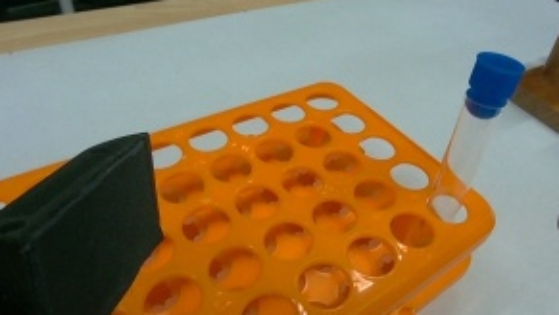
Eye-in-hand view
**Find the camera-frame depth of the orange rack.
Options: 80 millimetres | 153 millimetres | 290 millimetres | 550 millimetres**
153 millimetres

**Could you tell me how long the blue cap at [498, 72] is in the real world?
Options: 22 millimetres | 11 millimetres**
22 millimetres

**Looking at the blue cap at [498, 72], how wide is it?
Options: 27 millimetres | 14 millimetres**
14 millimetres

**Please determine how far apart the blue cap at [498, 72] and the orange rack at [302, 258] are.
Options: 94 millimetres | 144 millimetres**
94 millimetres

